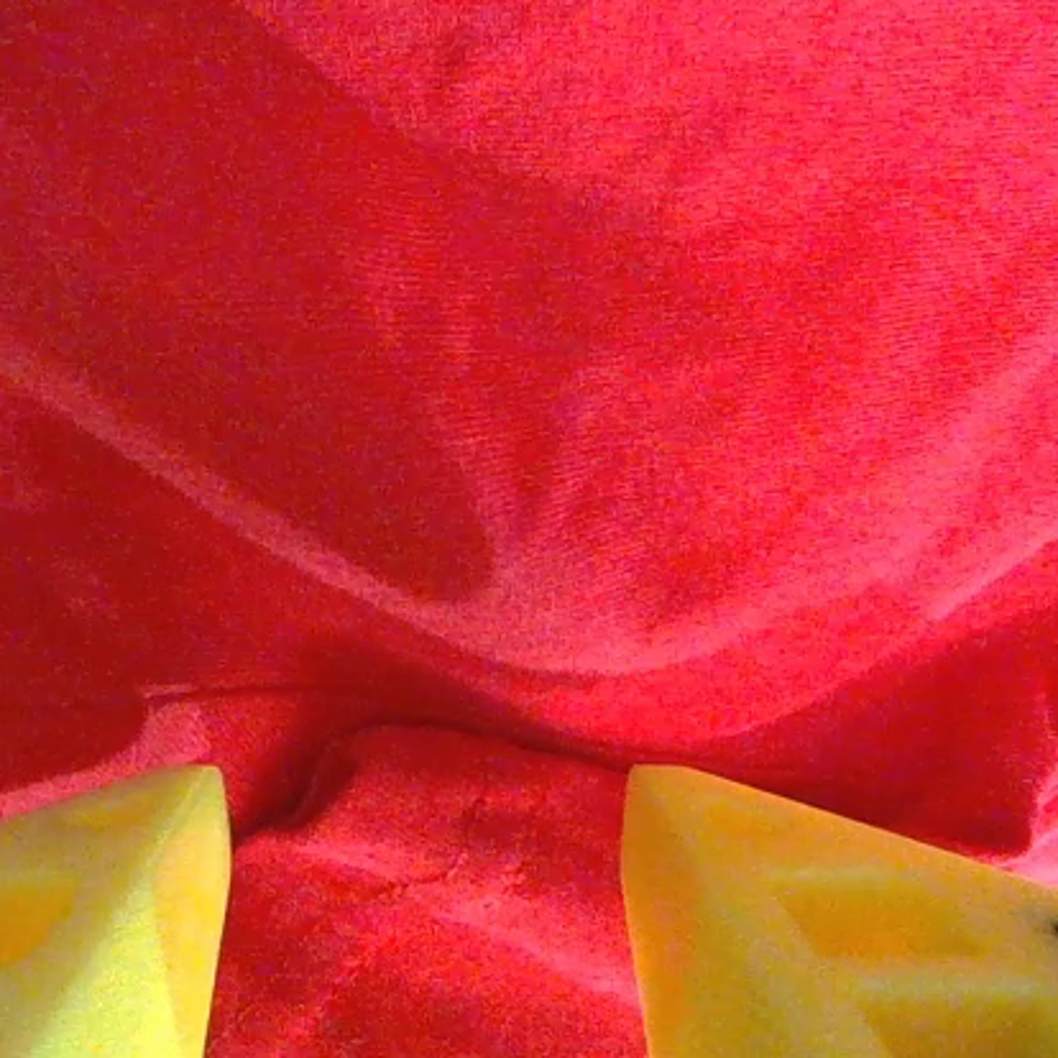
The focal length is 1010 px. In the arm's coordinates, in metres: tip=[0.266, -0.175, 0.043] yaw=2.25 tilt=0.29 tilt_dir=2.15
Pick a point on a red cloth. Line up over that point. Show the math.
Red cloth: pixel (430, 330)
Where the gripper would land: (382, 711)
Error right in the image ≈ 0.005 m
Error up in the image ≈ 0.043 m
Image right, in the arm's axes = (cos(yaw), sin(yaw)) = (cos(2.25), sin(2.25)) = (-0.628, 0.778)
Image up, in the arm's axes = (-sin(yaw), cos(yaw)) = (-0.778, -0.628)
Move = error right × image right + error up × image up = 0.005 × (-0.628, 0.778) + 0.043 × (-0.778, -0.628) = (-0.037, -0.023) m
Target = tip + move = (0.266, -0.175) + (-0.037, -0.023) = (0.229, -0.198) m
Length of the move = √((-0.037)² + (-0.023)²) = 0.044 m
Lined up to begin with (within 0.02 m)? 0.044 ≥ 0.02, so no
